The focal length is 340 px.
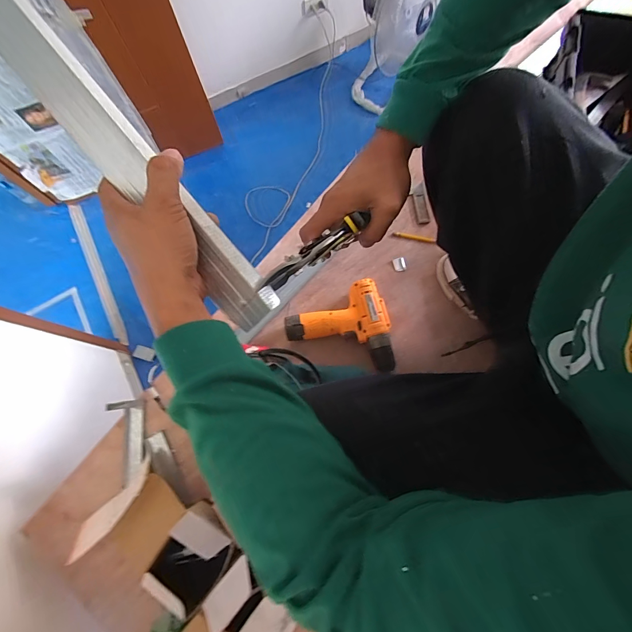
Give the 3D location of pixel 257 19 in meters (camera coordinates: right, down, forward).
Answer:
(-0.243, -1.232, 1.396)

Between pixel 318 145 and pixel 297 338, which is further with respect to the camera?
pixel 318 145

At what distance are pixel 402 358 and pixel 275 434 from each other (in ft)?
1.58

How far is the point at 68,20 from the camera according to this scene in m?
1.00

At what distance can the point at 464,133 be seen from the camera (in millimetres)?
363

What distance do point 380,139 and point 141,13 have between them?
1.24m

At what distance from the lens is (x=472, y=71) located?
0.33 m

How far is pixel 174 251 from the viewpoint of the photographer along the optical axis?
0.921 ft

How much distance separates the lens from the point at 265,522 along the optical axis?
20.5cm

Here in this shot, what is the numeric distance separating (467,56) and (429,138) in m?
0.07

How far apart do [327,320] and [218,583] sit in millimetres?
448

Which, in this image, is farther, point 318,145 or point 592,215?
point 318,145

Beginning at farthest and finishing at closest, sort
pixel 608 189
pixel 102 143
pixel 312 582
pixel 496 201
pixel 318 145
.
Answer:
pixel 318 145 > pixel 496 201 > pixel 102 143 > pixel 608 189 > pixel 312 582

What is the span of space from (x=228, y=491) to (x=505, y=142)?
417 mm

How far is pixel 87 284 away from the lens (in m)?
1.48

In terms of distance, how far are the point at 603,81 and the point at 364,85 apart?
1155 mm

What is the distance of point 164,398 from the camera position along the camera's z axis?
25.43 inches

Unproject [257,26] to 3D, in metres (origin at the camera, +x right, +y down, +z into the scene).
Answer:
(-0.247, -1.220, 1.418)

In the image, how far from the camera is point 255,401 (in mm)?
247

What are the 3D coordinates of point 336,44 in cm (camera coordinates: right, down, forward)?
(10.2, -133.0, 164.8)

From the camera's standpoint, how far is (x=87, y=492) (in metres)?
0.61

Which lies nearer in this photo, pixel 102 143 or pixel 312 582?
pixel 312 582

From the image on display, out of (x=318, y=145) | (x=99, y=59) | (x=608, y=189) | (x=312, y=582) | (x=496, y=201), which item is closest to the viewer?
(x=312, y=582)
